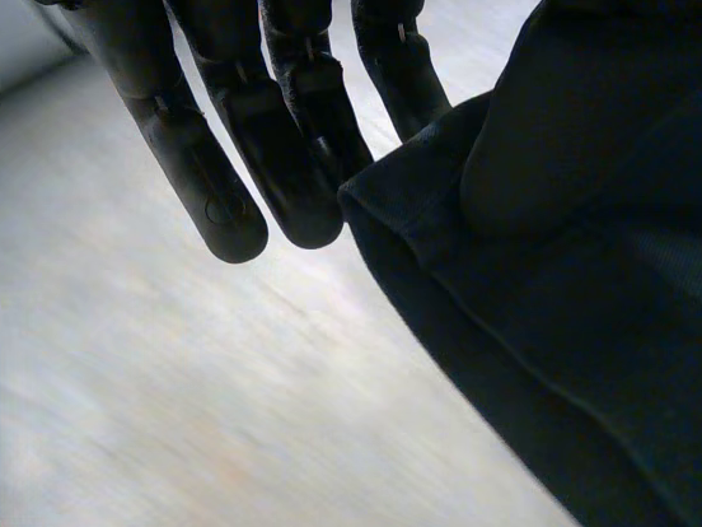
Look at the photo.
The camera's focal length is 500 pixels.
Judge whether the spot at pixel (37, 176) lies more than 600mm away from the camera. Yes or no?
Yes
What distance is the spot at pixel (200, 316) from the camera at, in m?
0.661m
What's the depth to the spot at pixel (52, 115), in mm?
1005mm
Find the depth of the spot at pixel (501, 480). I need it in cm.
47.8cm
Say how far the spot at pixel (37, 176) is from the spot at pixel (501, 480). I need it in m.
0.901m
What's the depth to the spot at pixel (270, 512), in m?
0.506m
